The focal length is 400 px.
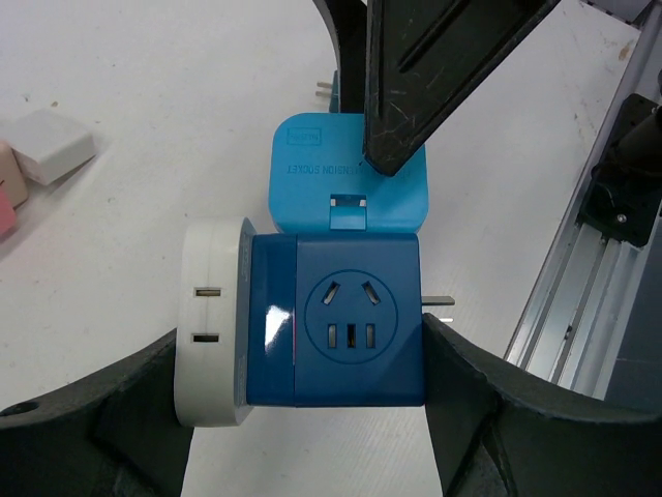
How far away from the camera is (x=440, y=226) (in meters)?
0.393

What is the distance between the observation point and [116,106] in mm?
401

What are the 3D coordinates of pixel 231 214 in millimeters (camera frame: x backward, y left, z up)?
(-372, 98, 34)

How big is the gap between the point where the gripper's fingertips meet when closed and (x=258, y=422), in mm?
203

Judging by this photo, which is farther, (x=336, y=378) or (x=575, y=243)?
(x=575, y=243)

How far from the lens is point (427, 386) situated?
0.127 m

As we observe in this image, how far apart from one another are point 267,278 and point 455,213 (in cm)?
30.5

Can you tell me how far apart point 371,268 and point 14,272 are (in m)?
0.340

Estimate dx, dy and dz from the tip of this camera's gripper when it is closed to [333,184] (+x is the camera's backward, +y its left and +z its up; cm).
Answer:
(-1.1, -0.7, 5.1)

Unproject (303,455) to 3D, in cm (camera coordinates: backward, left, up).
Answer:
(-30.6, 2.6, -15.5)

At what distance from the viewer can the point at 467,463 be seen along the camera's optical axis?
93 millimetres

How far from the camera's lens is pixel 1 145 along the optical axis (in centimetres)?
31.4

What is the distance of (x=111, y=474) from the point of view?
0.078m

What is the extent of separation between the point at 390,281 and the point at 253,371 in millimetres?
53

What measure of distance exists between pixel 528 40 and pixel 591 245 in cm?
28.4

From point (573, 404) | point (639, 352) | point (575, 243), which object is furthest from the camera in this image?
point (575, 243)

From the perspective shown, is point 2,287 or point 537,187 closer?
point 2,287

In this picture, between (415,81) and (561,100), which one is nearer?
(415,81)

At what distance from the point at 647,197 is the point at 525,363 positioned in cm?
23.5

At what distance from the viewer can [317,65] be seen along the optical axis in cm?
45.1

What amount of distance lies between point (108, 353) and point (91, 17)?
1.219ft

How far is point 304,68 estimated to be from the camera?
44.7 centimetres

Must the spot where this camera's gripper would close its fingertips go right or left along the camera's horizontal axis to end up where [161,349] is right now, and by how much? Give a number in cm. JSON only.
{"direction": "left", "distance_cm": 3.9}

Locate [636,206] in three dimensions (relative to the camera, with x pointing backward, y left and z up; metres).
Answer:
(-0.415, -0.311, 0.047)

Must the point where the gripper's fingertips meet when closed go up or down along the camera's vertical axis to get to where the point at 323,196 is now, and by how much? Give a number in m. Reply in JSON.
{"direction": "up", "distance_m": 0.046}

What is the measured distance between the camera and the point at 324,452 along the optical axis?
30.9 centimetres

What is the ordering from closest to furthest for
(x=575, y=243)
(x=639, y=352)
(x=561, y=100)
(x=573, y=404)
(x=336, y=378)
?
(x=573, y=404), (x=336, y=378), (x=639, y=352), (x=575, y=243), (x=561, y=100)
